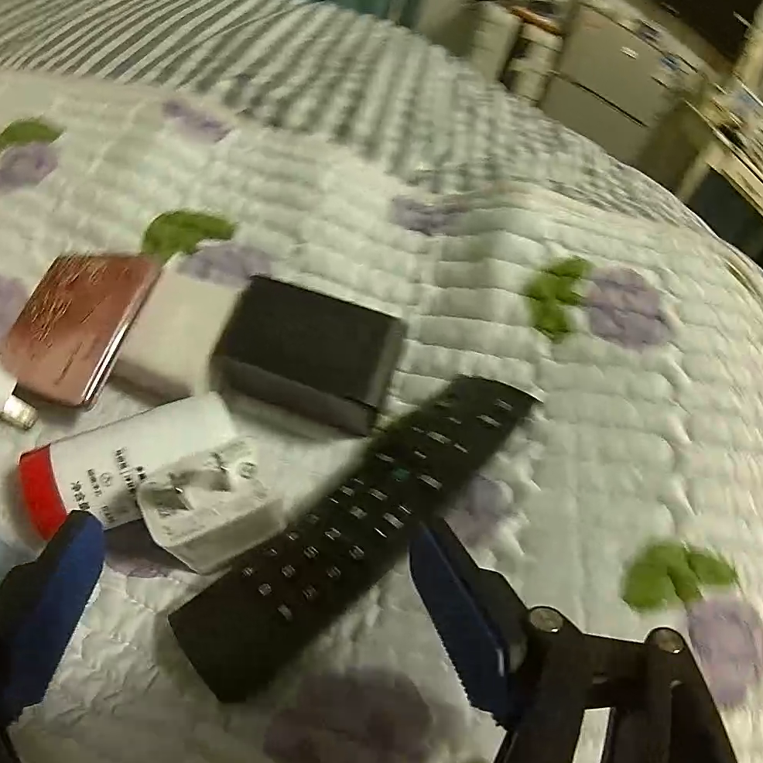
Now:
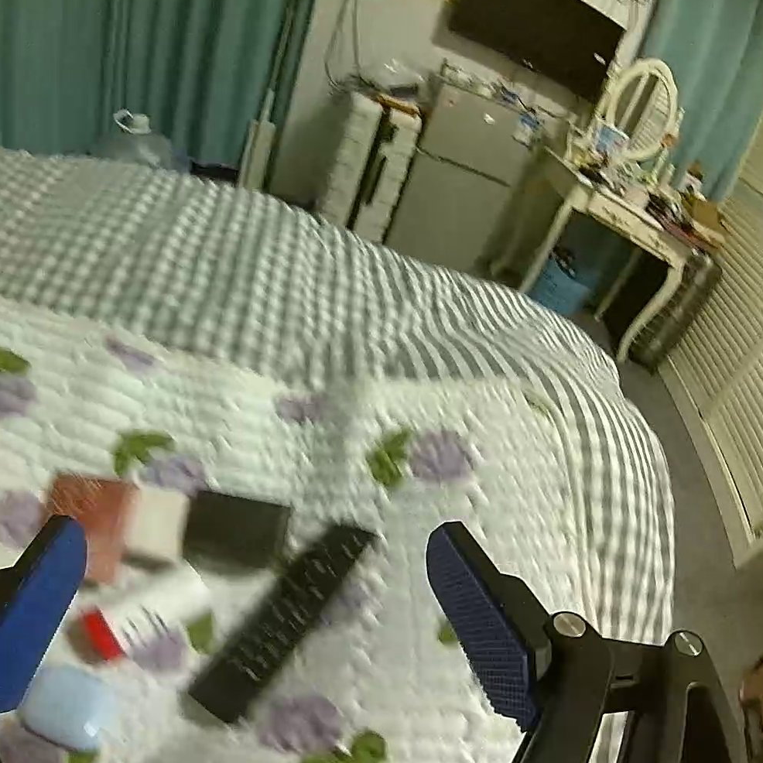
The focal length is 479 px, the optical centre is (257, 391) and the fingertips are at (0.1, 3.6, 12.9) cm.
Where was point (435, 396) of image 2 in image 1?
[615, 230]
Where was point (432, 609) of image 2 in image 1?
[612, 537]
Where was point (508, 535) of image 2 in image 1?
[718, 445]
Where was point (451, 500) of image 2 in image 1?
[642, 375]
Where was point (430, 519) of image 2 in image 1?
[612, 397]
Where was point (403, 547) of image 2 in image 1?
[570, 432]
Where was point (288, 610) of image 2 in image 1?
[374, 503]
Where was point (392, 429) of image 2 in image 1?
[560, 256]
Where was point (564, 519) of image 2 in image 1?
out of view
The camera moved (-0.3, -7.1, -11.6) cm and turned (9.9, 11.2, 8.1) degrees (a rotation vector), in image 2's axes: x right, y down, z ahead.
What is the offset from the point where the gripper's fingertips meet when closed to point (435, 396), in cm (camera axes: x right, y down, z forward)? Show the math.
In image 1: (615, 230)
Lens distortion: too large to triangulate
Depth ≈ 33.7 cm
Right of the camera ≈ 13.2 cm
Down from the camera ≈ 0.4 cm
Offset = (right, down, depth) - fingertips = (13.2, 0.4, 33.7) - (0.1, 3.6, 12.9) = (13.1, -3.2, 20.8) cm
Between the fingers? no
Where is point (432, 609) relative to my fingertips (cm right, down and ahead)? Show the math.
In image 1: (612, 537)
Lens distortion: too large to triangulate
Depth ≈ 24.5 cm
Right of the camera ≈ 10.3 cm
Down from the camera ≈ 12.7 cm
Offset = (right, down, depth) - fingertips = (10.3, 12.7, 24.5) - (0.1, 3.6, 12.9) = (10.2, 9.1, 11.6) cm
Between the fingers? no
